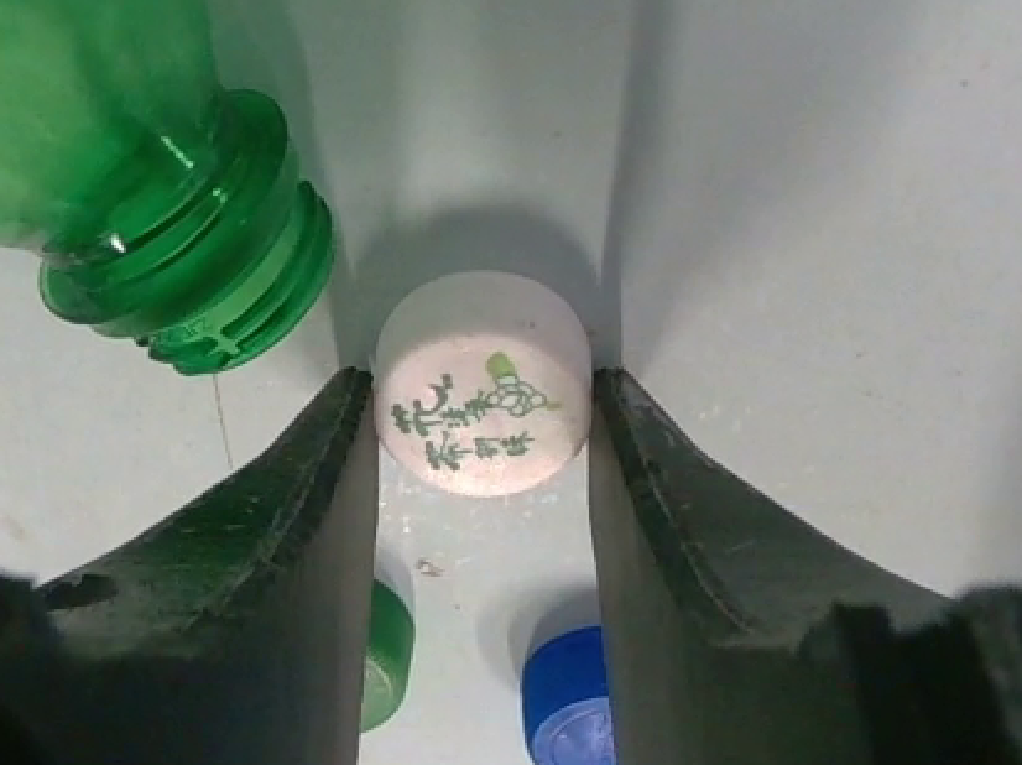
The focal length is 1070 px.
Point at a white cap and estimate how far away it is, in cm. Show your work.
Position in the image: (483, 342)
Endpoints: (482, 273), (482, 496)
Apparent span = 496 − 273 = 223 px
Actual span ≈ 2.9 cm
Depth = focal length × actual span / apparent span = 1070 × 2.9 / 223 = 13.9 cm
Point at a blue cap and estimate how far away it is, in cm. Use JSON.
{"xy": [562, 669], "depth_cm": 17.5}
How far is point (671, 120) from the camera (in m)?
0.128
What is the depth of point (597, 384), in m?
0.138
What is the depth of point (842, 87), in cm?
12.6
